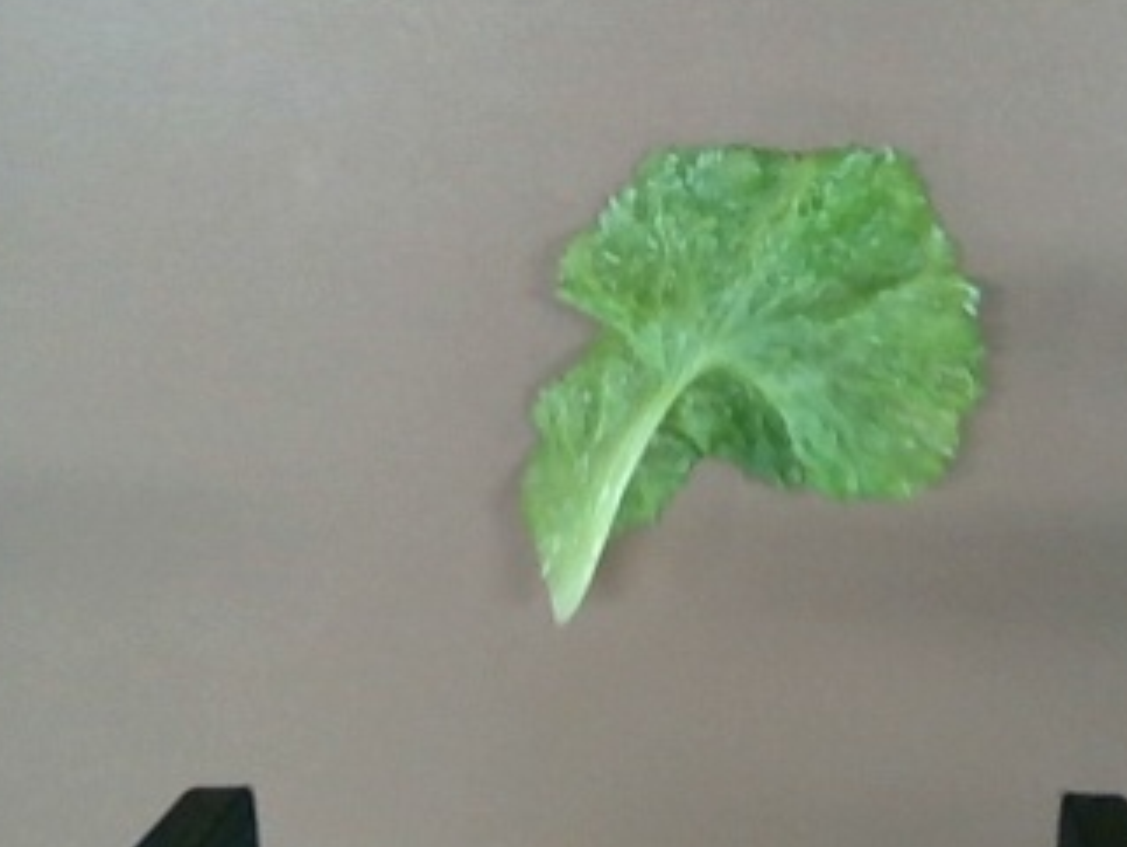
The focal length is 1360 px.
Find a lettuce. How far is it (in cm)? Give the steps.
Pixel: (782, 306)
Endpoints: (533, 415), (957, 259)
Span in pixels = √((957 - 533)² + (415 - 259)²) = 452 px
Physical span ≈ 14.2 cm
Distance from the camera = focal length · physical span / span in pixels = 1360 · 14.2 / 452 = 42.7 cm
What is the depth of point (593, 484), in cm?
42.3
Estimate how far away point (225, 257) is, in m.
0.422
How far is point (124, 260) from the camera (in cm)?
42.1
